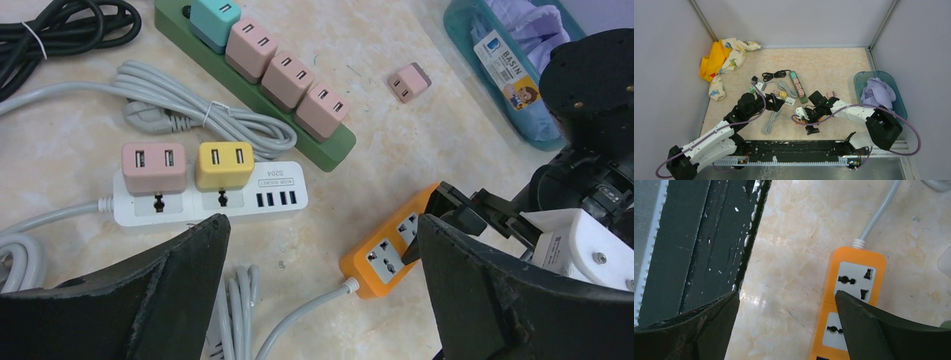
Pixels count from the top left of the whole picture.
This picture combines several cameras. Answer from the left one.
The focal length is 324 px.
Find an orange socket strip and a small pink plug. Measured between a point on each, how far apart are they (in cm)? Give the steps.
Orange socket strip: pixel (383, 254), depth ≈ 31.2 cm
Small pink plug: pixel (409, 82), depth ≈ 43.4 cm
Offset across the image ≈ 21.2 cm
Depth offset = 43.4 − 31.2 = 12.2 cm
Distance = √(offset across the image² + depth offset²) = √(21.2² + 12.2²) = 24.5 cm
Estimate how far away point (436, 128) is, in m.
0.46
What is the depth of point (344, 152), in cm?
34.3
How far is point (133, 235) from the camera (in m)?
0.26
